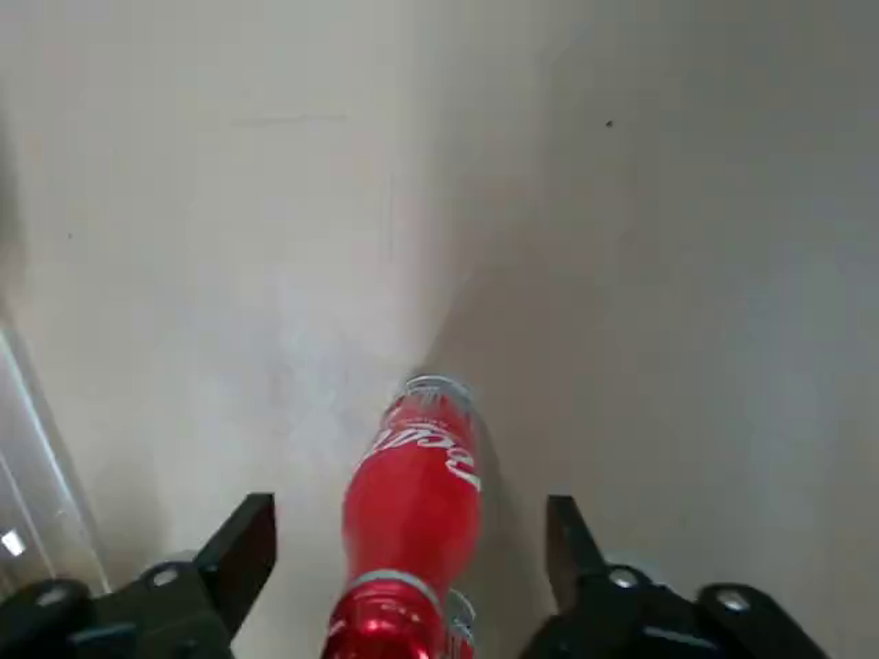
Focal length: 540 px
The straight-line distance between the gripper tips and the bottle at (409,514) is 0.6cm.
